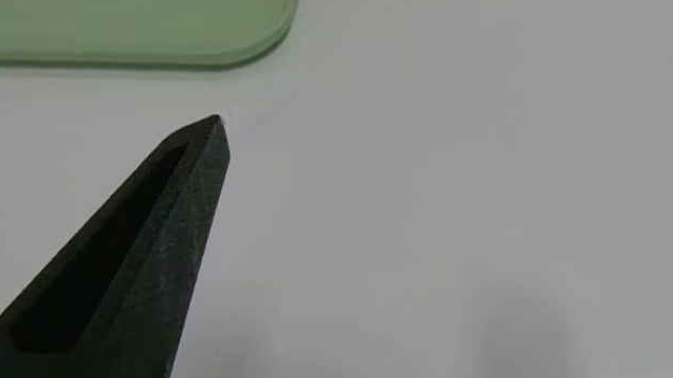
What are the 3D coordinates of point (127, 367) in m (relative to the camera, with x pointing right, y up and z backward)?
(-0.024, -0.021, -0.085)

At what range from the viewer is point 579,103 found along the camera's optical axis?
1.011ft

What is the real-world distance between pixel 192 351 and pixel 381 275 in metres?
0.073

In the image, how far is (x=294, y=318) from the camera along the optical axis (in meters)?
0.263

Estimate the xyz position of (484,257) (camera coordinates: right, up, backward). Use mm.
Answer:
(58, -27, -267)

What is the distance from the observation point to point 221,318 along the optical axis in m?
0.267

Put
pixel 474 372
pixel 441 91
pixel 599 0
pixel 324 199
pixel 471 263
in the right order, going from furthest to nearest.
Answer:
pixel 599 0 > pixel 441 91 > pixel 324 199 > pixel 471 263 > pixel 474 372

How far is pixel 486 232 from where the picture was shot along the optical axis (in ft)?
0.901

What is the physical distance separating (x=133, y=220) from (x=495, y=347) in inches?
7.04

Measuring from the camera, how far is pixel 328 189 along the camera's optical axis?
29.7 cm

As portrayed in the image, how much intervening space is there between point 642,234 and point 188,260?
214 mm

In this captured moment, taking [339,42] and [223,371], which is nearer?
[223,371]

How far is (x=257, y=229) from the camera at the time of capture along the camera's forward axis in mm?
289

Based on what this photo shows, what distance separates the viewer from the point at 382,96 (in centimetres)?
32.5

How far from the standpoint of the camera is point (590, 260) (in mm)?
261

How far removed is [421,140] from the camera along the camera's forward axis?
1.004 feet

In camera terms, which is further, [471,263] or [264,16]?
[264,16]

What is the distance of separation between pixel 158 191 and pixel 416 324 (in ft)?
0.557

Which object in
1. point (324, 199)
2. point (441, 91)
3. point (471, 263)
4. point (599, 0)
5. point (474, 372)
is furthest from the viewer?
point (599, 0)

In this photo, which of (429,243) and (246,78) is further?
(246,78)

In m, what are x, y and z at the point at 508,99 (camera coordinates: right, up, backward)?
(0.080, 0.041, -0.315)

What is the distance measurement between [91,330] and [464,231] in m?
0.211
